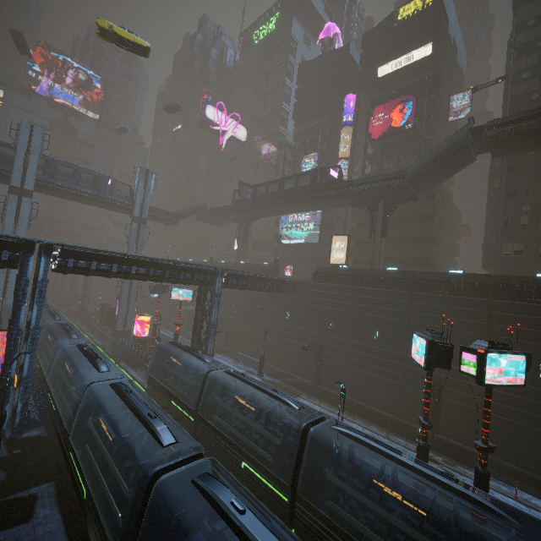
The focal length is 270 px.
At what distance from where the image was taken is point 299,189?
126 ft

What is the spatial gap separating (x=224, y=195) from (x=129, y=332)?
47.5 meters

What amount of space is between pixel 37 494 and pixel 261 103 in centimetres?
7960

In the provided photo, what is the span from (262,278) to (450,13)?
49.3m

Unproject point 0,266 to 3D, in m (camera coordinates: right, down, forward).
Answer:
(-16.22, -0.23, 16.25)

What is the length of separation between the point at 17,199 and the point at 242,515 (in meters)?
42.7

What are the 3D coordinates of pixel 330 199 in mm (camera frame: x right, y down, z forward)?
(8002, -9457, 35812)

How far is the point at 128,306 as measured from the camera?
1673 inches

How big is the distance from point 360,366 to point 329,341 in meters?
4.36

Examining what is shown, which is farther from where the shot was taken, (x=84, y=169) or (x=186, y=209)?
(x=186, y=209)

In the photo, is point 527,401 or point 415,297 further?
point 415,297

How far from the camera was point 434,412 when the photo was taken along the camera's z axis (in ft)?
75.4

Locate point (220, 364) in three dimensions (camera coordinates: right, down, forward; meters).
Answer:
(-6.48, 12.15, 34.88)

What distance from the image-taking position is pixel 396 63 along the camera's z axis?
40.8m

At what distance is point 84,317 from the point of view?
5350cm

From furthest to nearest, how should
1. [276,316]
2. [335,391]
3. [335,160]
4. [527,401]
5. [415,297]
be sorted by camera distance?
[335,160], [276,316], [335,391], [415,297], [527,401]

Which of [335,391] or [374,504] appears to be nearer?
[374,504]

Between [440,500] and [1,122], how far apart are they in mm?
121463

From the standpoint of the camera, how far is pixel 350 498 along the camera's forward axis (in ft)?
40.8

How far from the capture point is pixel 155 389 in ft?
73.1

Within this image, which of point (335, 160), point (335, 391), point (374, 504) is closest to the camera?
point (374, 504)

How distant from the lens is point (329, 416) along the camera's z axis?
24125mm

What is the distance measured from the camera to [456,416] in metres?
22.7
